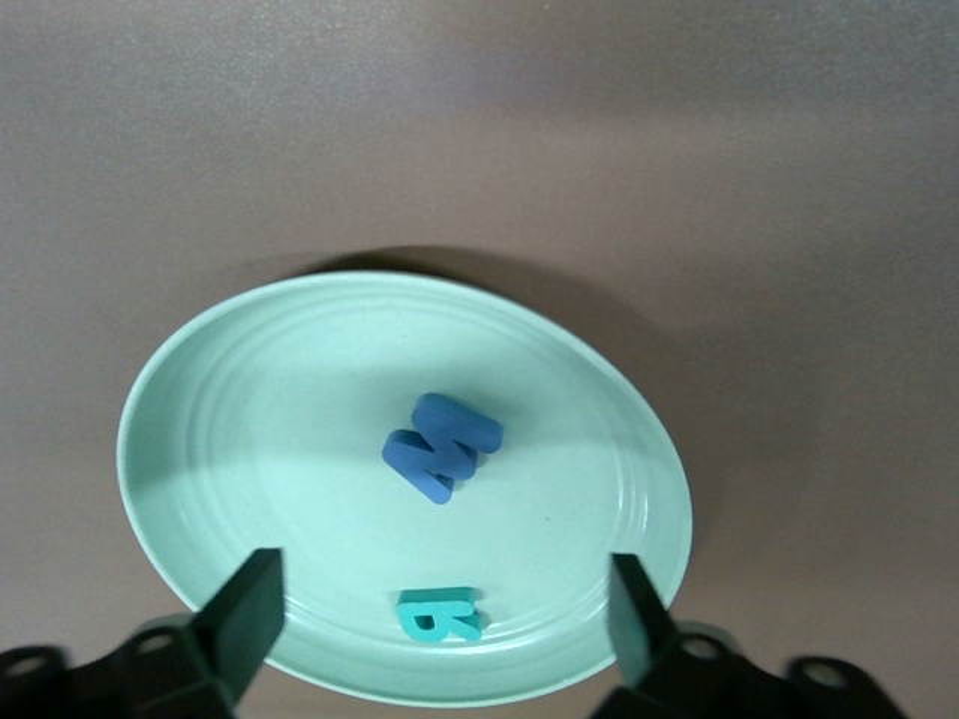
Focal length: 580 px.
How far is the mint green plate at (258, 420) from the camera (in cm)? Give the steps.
Real size ≈ 19.4 cm
Edge pixels: (130, 397), (680, 581)
Size in the image = √((680 - 130)² + (581 - 397)²) = 580 px
Distance from the camera = focal length · real size / size in the image = 580 · 19.4 / 580 = 19.4 cm
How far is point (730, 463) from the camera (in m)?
0.21
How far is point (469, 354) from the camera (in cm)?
19.3
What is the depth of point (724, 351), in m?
0.19
